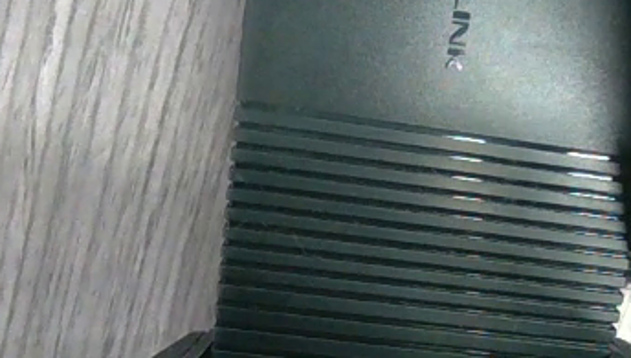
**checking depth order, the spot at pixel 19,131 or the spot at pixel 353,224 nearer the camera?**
the spot at pixel 353,224

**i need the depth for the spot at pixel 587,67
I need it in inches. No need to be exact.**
5 in

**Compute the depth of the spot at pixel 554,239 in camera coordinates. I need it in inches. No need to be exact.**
5 in

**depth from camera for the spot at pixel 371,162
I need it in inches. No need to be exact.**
5 in

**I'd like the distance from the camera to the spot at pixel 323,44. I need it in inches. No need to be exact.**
5 in

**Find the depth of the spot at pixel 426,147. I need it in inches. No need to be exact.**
5 in

